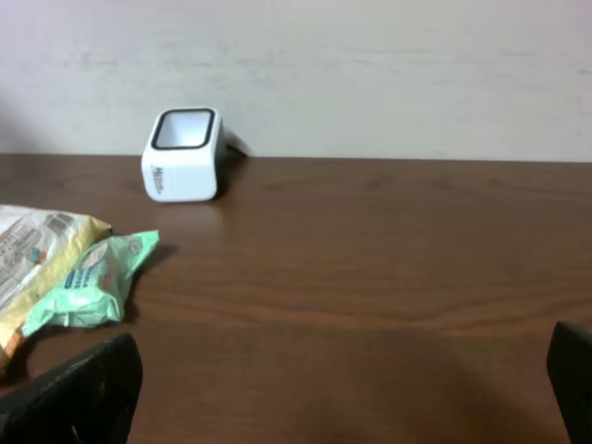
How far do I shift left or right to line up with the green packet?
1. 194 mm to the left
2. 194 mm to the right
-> 1
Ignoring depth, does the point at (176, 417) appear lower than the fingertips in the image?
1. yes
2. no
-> 1
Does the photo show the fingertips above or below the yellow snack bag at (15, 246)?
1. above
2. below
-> 2
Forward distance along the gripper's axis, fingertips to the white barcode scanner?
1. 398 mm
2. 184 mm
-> 1
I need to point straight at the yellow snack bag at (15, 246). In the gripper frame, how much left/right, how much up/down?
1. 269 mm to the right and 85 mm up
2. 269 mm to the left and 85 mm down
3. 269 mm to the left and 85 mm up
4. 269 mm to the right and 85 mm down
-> 2
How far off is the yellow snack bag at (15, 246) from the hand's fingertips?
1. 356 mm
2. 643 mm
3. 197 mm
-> 1
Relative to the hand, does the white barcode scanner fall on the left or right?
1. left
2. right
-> 1
